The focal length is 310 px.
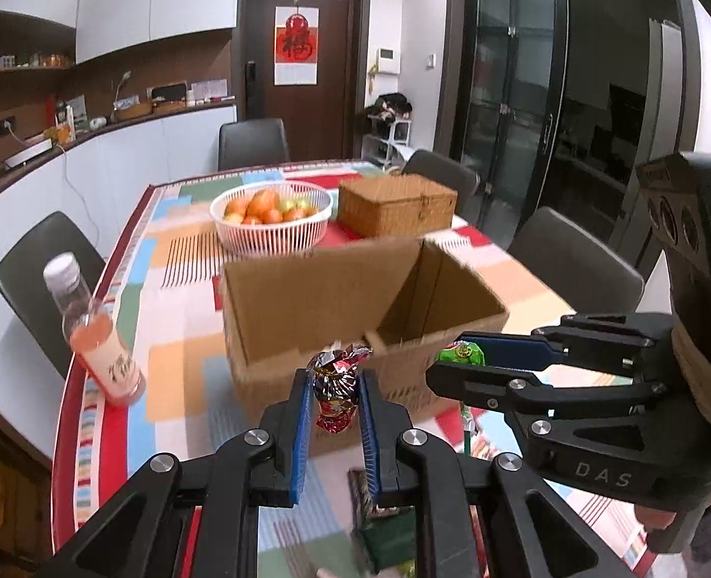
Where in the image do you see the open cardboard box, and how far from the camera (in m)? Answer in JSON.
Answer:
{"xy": [317, 309], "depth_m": 0.355}

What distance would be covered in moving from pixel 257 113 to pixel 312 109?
0.441m

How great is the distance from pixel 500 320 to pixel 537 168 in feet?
4.940

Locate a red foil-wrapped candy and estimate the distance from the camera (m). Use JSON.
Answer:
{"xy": [335, 393], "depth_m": 0.113}

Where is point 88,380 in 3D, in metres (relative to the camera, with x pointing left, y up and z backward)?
(0.364, -0.124, -0.299)

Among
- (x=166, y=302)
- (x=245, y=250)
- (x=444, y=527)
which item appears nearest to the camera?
(x=444, y=527)

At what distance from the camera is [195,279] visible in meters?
0.500

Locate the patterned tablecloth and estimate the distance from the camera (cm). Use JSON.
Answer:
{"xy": [175, 339], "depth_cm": 38.9}

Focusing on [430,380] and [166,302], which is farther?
[166,302]

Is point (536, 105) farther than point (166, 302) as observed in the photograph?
Yes

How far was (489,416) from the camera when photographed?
0.334m

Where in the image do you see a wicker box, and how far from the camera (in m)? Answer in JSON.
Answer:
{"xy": [397, 204], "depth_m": 0.610}

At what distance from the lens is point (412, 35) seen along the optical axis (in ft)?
5.692

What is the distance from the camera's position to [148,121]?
1345 millimetres

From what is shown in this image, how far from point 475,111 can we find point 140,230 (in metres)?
1.888

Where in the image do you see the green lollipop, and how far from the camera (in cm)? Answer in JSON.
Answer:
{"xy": [463, 354], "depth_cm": 14.8}

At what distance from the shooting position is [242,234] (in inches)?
20.89

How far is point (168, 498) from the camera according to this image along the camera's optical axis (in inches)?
1.92

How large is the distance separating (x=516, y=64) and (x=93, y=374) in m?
2.012

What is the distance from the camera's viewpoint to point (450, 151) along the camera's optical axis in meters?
1.913

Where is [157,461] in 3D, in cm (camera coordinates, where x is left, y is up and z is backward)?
(4.9, -4.3, -5.8)

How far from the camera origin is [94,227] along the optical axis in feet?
3.995
